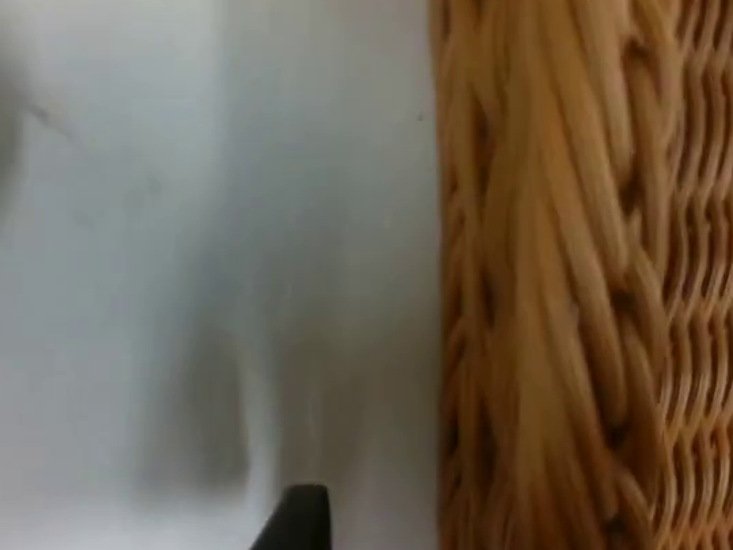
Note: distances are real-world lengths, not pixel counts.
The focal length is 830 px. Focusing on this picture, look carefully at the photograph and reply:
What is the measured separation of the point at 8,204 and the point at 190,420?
0.04 m

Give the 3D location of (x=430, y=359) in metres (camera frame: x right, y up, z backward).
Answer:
(0.012, -0.015, -0.150)

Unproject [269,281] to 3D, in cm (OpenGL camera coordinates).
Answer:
(-1.6, -0.1, -13.3)

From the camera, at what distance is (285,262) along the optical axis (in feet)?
0.44

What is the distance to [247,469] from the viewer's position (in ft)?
0.44

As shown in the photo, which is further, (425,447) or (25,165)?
(425,447)

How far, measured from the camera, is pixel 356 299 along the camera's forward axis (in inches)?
5.56

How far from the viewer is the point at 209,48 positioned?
12.4 cm

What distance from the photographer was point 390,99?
5.50 inches

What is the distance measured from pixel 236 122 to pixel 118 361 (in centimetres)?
4.0

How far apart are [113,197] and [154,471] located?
4.2 centimetres

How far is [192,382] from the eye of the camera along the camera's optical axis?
0.421 ft

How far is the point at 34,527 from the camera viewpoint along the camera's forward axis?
0.12 meters

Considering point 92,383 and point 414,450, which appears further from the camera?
point 414,450

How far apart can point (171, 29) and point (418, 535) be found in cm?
9.7

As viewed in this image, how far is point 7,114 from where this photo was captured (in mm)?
112

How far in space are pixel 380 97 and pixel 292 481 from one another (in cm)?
6.6

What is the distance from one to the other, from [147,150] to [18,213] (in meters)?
0.02

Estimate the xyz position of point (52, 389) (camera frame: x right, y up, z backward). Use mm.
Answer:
(-45, -16, -118)

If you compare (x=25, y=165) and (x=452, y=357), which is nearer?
(x=25, y=165)

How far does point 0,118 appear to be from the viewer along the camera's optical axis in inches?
4.39
